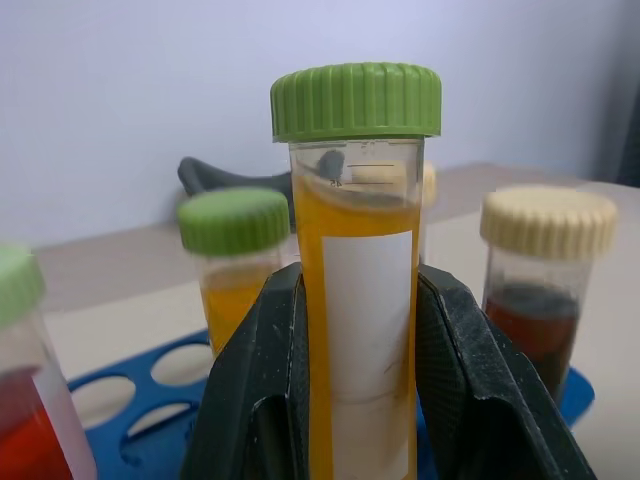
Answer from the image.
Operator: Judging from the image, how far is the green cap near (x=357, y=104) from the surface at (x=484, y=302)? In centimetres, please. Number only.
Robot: 9.2
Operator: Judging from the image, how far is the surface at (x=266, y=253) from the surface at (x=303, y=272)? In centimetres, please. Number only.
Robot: 4.0
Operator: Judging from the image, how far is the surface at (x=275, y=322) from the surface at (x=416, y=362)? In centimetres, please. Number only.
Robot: 3.5
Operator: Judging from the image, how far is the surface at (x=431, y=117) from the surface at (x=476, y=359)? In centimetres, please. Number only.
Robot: 4.4
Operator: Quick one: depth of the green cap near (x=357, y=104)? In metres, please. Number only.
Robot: 0.069
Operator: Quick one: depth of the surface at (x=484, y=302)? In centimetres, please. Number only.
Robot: 13.2
